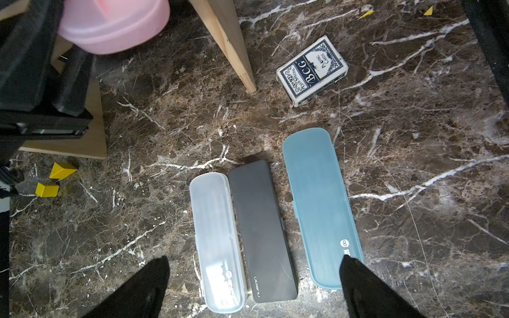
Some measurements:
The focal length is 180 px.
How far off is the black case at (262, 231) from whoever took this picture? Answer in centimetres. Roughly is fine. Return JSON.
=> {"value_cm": 28}
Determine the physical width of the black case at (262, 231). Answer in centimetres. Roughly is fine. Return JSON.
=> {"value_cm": 7}
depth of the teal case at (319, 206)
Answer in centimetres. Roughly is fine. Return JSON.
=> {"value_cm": 26}
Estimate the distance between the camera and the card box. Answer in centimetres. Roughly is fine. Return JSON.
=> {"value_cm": 28}
